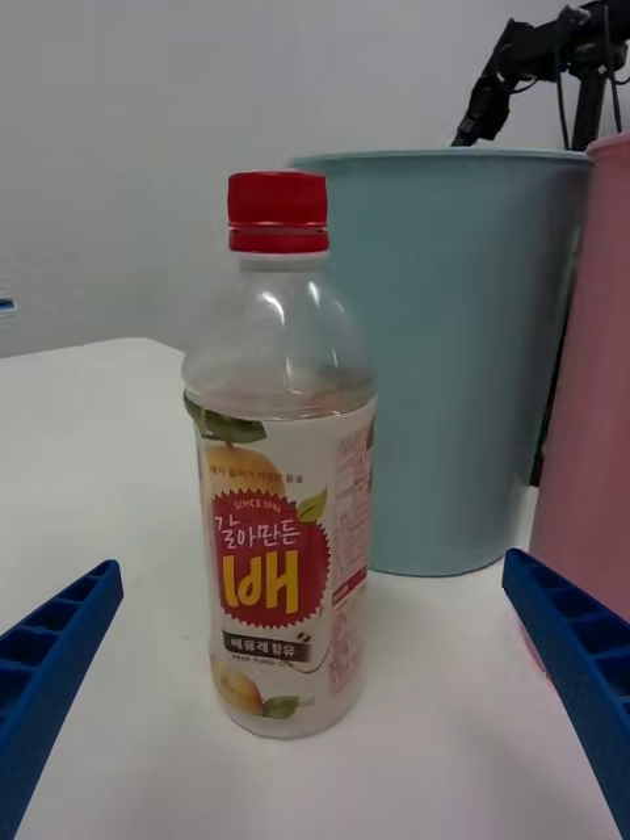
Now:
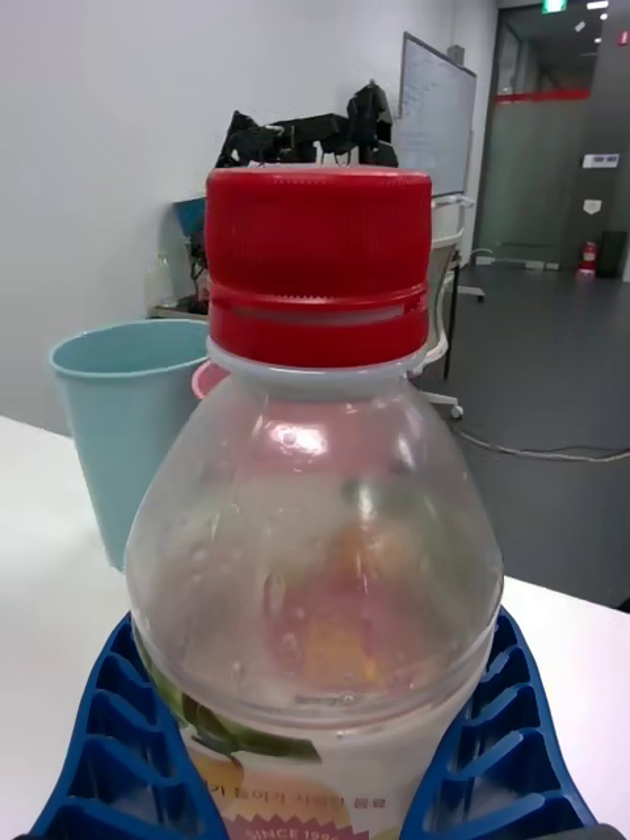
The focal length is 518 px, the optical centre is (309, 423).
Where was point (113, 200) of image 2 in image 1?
hidden
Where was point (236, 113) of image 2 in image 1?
[511, 21]
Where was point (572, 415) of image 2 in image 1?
out of view
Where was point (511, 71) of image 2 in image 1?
out of view
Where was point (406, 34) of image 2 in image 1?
out of view
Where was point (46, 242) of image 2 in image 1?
hidden
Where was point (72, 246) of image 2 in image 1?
hidden
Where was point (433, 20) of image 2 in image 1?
out of view
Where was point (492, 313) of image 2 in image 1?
out of view
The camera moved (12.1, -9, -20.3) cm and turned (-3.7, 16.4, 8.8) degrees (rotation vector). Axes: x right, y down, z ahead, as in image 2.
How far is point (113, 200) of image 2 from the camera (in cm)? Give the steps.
Match in image 1: hidden, so can't triangulate
Depth ≈ 173.4 cm
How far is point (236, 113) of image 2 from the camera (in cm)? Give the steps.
Match in image 1: (511, 21)
Lens distortion: too large to triangulate
Depth ≈ 97.3 cm
